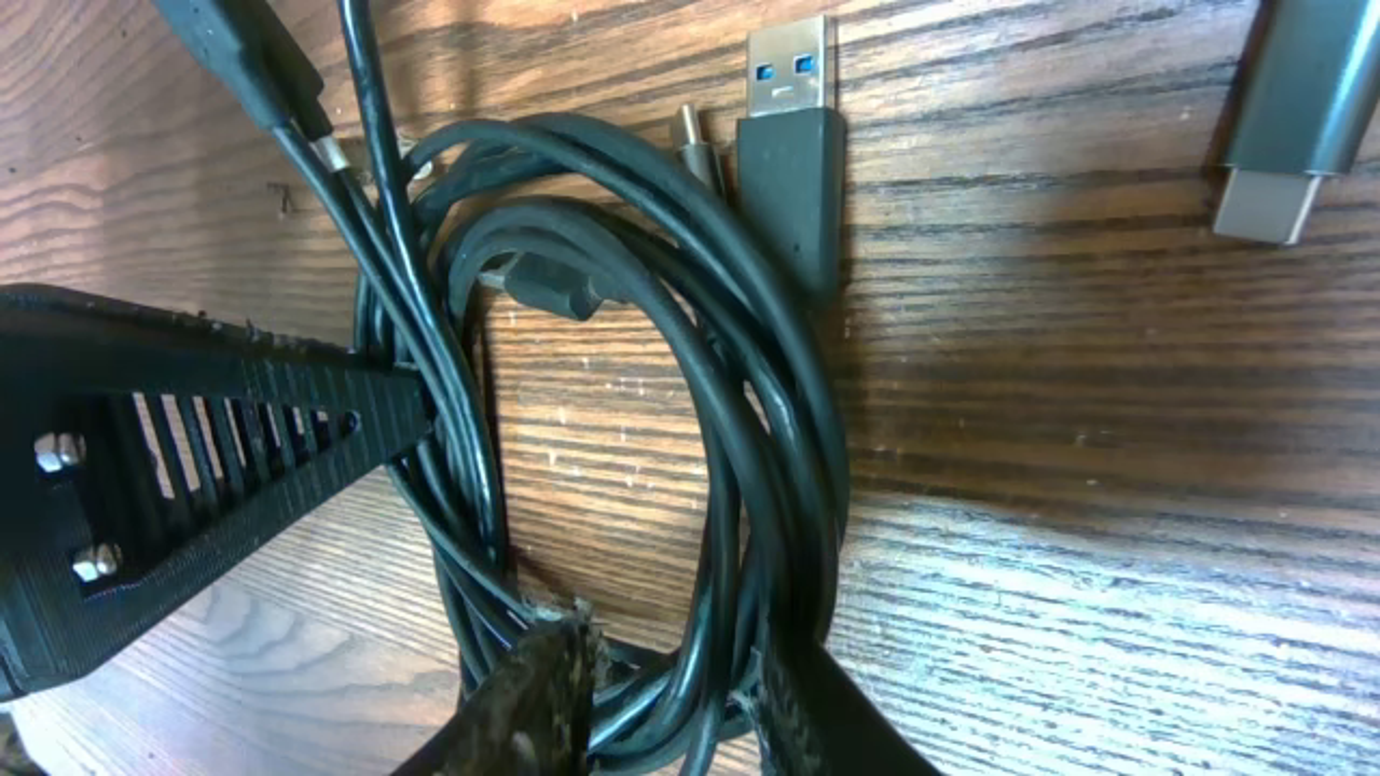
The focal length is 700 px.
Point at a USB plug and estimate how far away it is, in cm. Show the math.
Pixel: (792, 126)
Endpoints: (738, 162), (842, 162)
Apparent span = 842 - 738 = 104 px
True span ≈ 1.5 cm
Distance from the camera = focal length * true span / apparent span = 700 * 1.5 / 104 = 10.1 cm
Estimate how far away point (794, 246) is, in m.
0.103
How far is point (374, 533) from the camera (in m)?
0.199
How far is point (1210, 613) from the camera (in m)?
0.093
